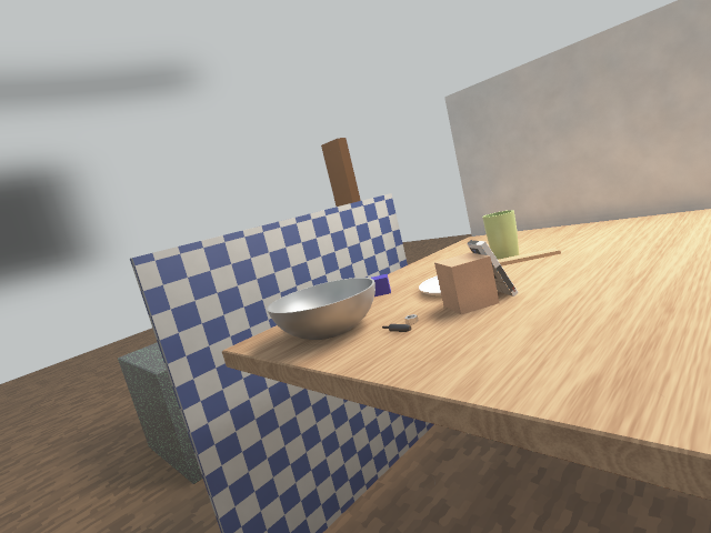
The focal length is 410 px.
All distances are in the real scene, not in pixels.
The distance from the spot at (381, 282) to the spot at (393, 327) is 0.217 meters.
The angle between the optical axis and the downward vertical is 81 deg.
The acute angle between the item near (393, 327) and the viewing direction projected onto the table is 47 deg.
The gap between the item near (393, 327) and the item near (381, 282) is 0.198 meters.
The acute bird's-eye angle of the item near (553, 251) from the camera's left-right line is 7 deg.
